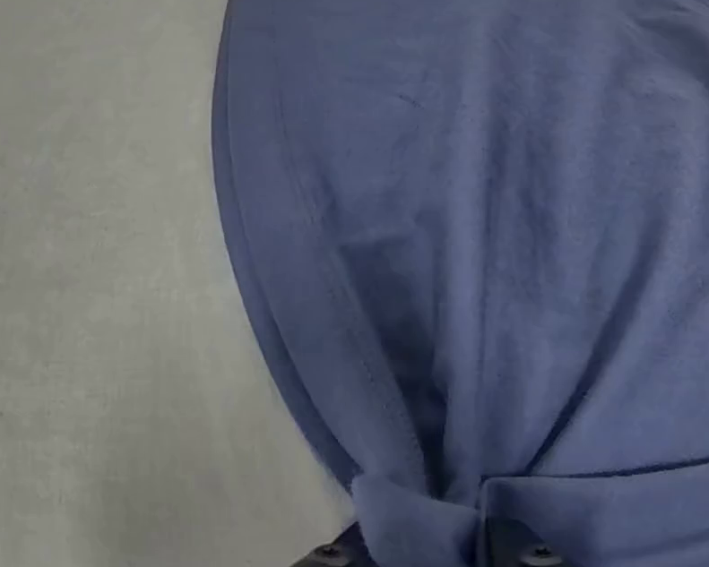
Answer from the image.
how far away is the spot at 507,130 from the camera in this shot
About 18.9 cm
If you measured straight from the spot at 125,234 to the spot at 621,238 with a ruler, what would you get?
About 17.1 cm
What's the camera depth reading for the shirt seen at 603,175?
About 17.8 cm
